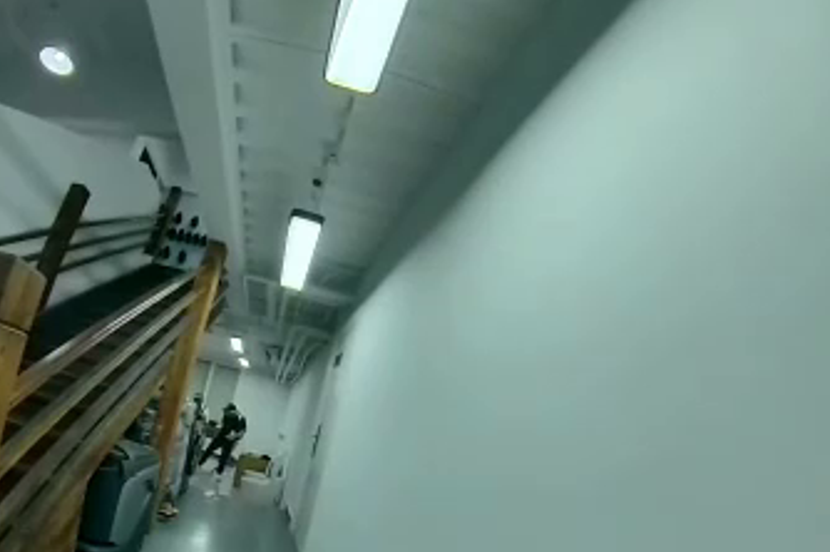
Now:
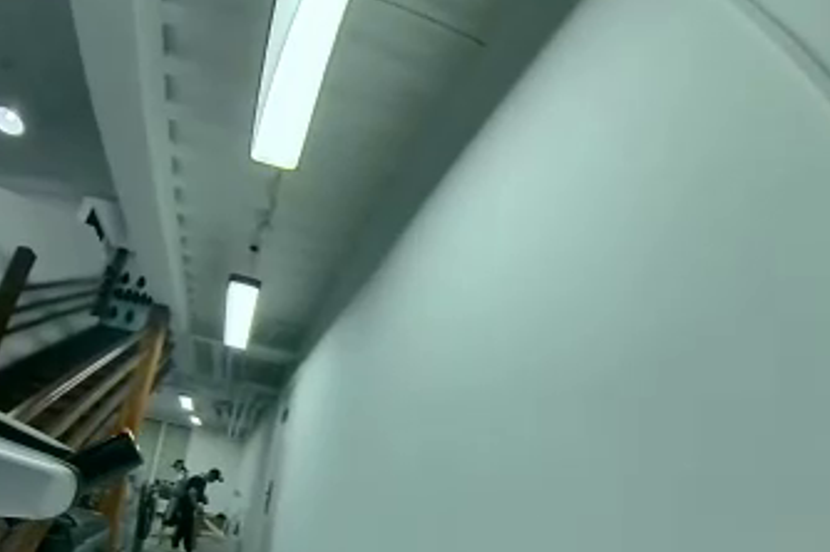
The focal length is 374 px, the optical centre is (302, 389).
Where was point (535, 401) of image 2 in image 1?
[645, 356]
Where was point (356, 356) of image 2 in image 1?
[425, 301]
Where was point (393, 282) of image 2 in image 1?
[473, 222]
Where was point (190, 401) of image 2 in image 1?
[240, 343]
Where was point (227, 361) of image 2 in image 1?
[281, 303]
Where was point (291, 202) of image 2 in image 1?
[361, 134]
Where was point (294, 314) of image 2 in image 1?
[354, 255]
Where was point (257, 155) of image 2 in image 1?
[332, 77]
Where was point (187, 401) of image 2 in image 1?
[237, 343]
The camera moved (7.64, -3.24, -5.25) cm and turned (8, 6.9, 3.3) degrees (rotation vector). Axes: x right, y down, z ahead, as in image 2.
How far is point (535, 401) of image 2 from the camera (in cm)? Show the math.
Same point in image 1: (645, 356)
Lens distortion: too large to triangulate
Depth ≈ 59.3 cm
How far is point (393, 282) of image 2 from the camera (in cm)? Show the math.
Same point in image 1: (473, 222)
Lens distortion: too large to triangulate
Depth ≈ 143.0 cm
